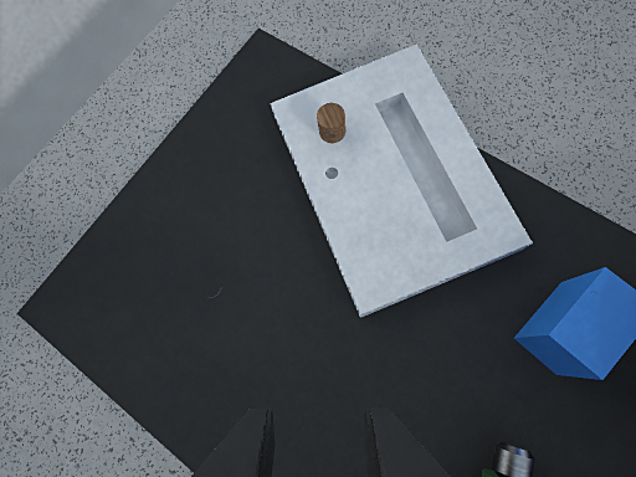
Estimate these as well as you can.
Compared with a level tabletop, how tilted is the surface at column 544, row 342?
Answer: 90 deg.
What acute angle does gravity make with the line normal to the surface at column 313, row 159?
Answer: 0 deg.
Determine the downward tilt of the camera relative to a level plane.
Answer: 74 deg.
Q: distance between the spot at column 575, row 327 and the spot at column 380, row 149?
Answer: 12 cm.
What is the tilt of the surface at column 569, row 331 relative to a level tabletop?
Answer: 0 deg.
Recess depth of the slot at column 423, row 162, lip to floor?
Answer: 1 cm.
